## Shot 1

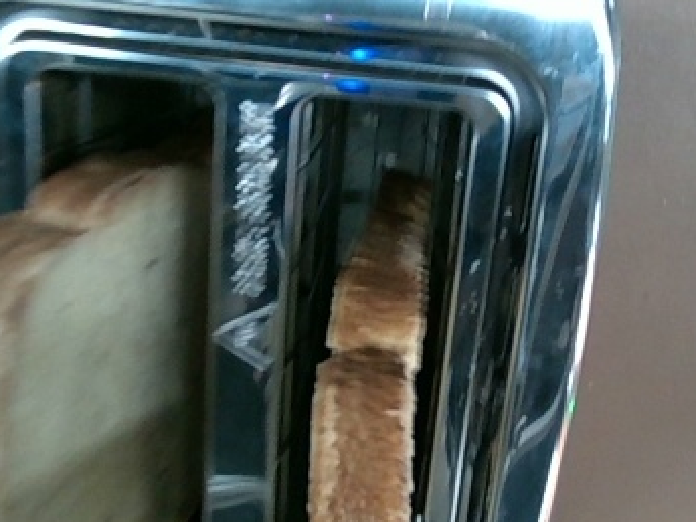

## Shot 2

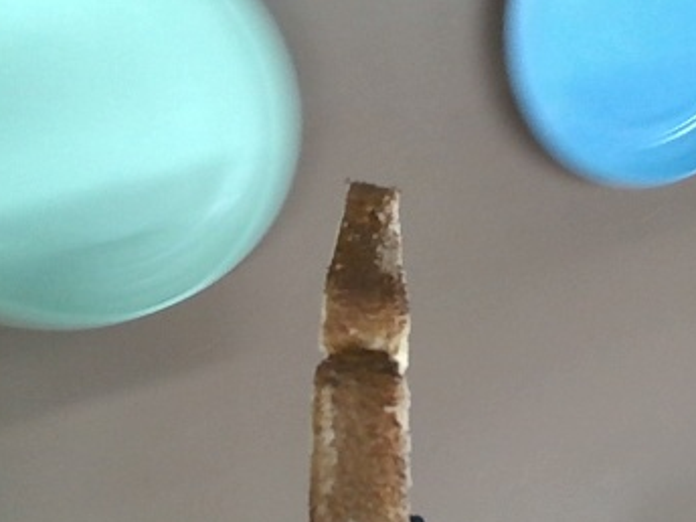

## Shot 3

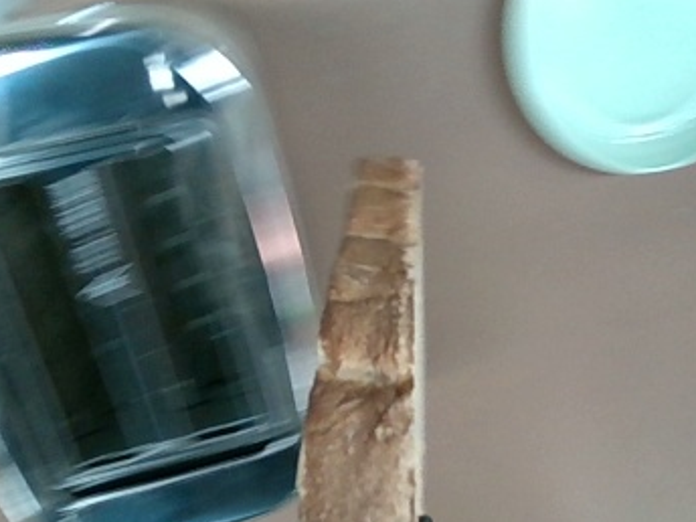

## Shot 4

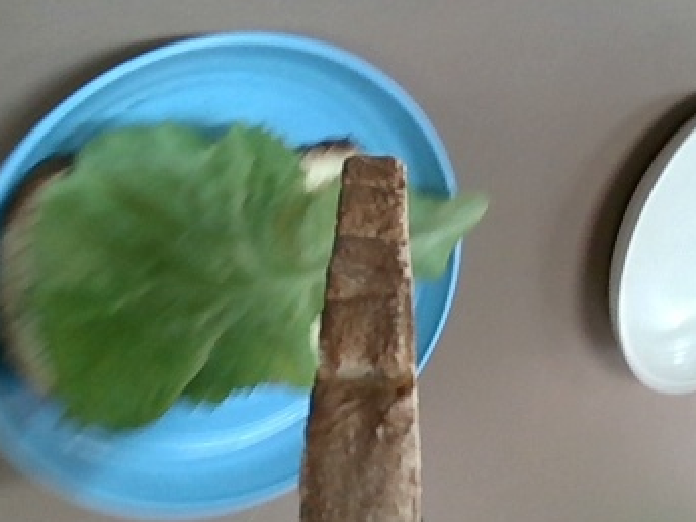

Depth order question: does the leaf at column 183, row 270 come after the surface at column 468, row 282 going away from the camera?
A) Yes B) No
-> B) No
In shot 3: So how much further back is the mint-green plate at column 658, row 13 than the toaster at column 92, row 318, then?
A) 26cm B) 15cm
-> B) 15cm
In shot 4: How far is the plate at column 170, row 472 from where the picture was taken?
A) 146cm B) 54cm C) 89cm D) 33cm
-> D) 33cm
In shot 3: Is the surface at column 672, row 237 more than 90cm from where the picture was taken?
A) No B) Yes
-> A) No
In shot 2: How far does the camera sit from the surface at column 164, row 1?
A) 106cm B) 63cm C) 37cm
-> C) 37cm
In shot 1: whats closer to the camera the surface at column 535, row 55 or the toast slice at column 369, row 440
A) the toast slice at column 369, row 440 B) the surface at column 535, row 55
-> A) the toast slice at column 369, row 440
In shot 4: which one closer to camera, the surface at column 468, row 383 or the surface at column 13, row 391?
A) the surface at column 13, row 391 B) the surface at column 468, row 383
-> A) the surface at column 13, row 391
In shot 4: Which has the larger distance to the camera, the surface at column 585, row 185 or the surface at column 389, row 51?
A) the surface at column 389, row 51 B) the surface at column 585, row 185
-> B) the surface at column 585, row 185
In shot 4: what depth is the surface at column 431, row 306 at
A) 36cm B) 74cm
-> A) 36cm
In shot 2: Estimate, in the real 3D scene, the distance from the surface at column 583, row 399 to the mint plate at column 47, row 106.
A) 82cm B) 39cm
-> B) 39cm
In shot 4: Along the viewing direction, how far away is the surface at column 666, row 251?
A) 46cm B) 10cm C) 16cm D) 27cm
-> A) 46cm
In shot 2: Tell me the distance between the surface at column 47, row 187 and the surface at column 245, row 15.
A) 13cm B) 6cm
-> A) 13cm
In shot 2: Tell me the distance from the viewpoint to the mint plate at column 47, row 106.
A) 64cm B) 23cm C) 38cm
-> C) 38cm
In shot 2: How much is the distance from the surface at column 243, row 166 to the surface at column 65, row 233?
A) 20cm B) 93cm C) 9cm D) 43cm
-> C) 9cm
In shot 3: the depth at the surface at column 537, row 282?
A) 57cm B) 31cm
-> A) 57cm
